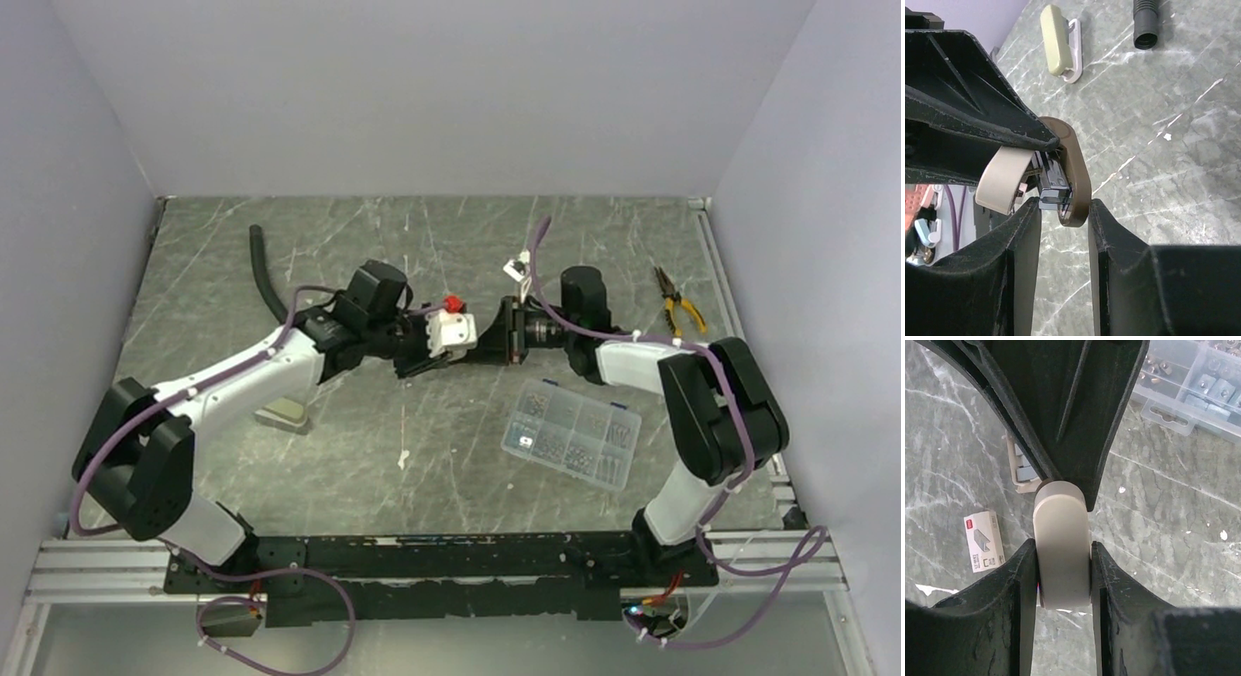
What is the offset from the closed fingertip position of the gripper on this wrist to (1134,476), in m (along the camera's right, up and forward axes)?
(0.058, 0.047, 0.124)

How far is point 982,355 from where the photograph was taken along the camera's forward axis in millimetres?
103

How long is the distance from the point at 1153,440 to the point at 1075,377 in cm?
16.8

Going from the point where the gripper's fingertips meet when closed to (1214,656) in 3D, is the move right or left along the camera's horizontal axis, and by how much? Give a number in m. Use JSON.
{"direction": "right", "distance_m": 0.017}

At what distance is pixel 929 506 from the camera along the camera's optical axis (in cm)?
32.5

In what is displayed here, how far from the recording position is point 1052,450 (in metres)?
0.129

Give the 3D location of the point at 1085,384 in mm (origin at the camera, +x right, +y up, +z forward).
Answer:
(5, 50, 123)

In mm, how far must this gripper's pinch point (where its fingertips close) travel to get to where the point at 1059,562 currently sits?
25

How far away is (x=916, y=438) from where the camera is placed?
33.4cm

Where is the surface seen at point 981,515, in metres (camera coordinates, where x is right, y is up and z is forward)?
(-0.086, -0.008, 0.287)

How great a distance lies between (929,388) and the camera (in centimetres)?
33.3

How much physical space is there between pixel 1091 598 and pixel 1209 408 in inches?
7.56

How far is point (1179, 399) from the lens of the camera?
9.41 inches

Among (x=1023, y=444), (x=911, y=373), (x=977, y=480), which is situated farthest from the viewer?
(x=911, y=373)

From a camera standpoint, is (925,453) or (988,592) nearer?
(988,592)

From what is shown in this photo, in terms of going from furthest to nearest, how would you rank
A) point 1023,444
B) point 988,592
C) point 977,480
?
point 977,480
point 1023,444
point 988,592

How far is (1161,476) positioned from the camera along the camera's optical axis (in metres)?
0.268

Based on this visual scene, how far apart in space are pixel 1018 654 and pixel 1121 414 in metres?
0.100

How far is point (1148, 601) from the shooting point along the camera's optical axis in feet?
0.248

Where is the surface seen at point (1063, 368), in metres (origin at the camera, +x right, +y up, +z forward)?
(-0.004, 0.055, 0.120)

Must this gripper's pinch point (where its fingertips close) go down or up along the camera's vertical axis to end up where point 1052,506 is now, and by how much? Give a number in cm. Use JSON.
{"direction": "up", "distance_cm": 1.9}

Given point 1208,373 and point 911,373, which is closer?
point 1208,373

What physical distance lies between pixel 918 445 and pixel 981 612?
32.4 cm

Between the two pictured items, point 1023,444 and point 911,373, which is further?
point 911,373

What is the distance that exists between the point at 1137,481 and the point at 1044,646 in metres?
0.178

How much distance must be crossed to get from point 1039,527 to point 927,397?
289 millimetres

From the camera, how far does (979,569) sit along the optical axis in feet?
0.925
